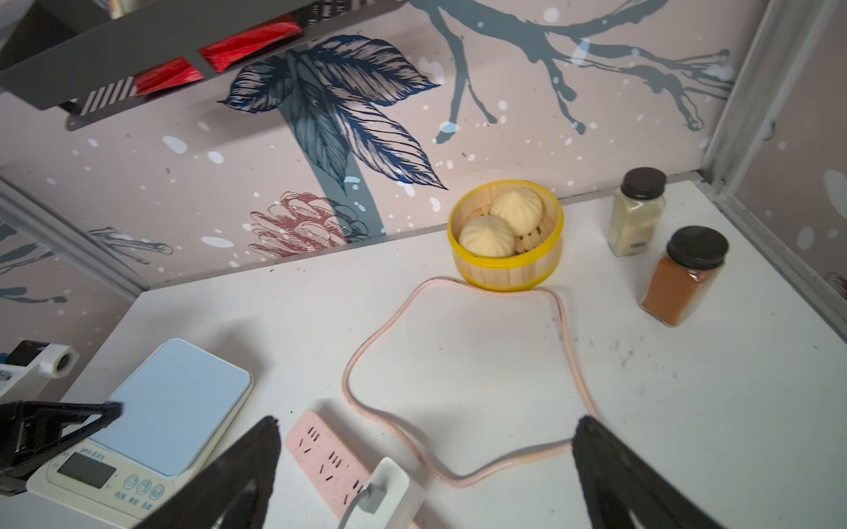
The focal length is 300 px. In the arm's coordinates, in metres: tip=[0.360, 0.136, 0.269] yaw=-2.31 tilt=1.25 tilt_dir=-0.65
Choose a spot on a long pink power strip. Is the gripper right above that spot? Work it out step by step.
Long pink power strip: at (336, 472)
Spot straight below the gripper: (494, 525)
Error right in the picture ≈ -0.155 m
Error up in the picture ≈ 0.038 m
Picture right, in the arm's axes = (cos(yaw), sin(yaw)) = (cos(-2.31), sin(-2.31)) = (-0.674, -0.739)
Picture up, in the arm's axes = (-sin(yaw), cos(yaw)) = (0.739, -0.674)
Move = error right * picture right + error up * picture up = -0.155 * (-0.674, -0.739) + 0.038 * (0.739, -0.674) = (0.133, 0.089) m
Goal = tip + move = (0.360, 0.136) + (0.133, 0.089) = (0.493, 0.225) m
Length of the move = sqrt(0.133^2 + 0.089^2) = 0.160 m
Lined up (within 0.02 m)? 0.160 >= 0.02, so no
